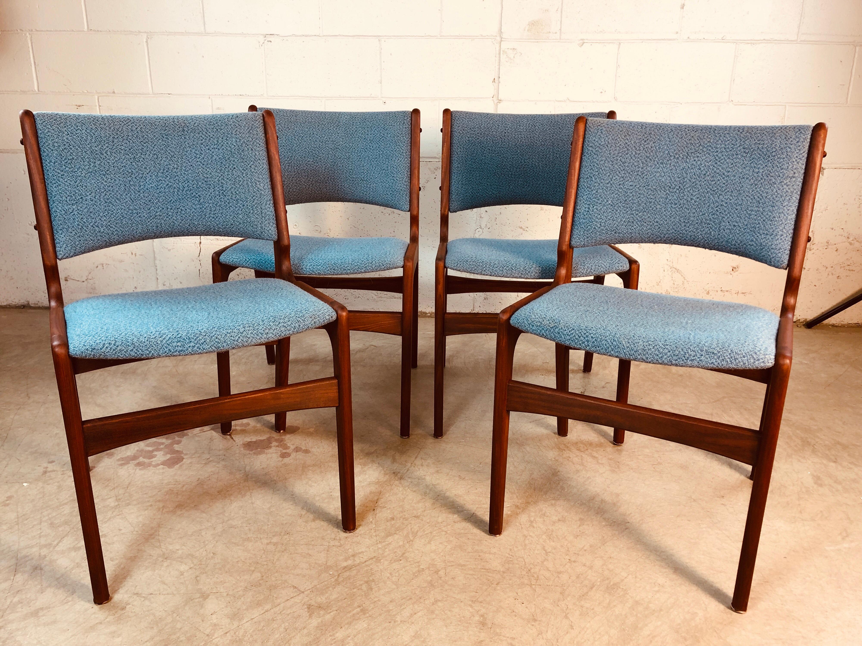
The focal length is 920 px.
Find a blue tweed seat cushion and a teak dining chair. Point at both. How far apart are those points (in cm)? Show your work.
Blue tweed seat cushion: at (653, 326), depth ~ 161.4 cm
Teak dining chair: at (186, 320), depth ~ 162.2 cm
Difference in the image plane ~ 81.9 cm
Depth difference = 162.2 - 161.4 = 0.8 cm
Straight-line distance = sqrt(difference in the image plane**2 + depth difference**2) = sqrt(81.9**2 + 0.8**2) = 81.9 cm
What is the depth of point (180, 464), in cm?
206.8
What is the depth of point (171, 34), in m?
2.98
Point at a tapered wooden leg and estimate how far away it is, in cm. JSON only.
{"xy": [81, 477], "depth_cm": 158.7}
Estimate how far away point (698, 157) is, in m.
1.87
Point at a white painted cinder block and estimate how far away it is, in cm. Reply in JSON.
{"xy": [792, 73], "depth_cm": 293.4}
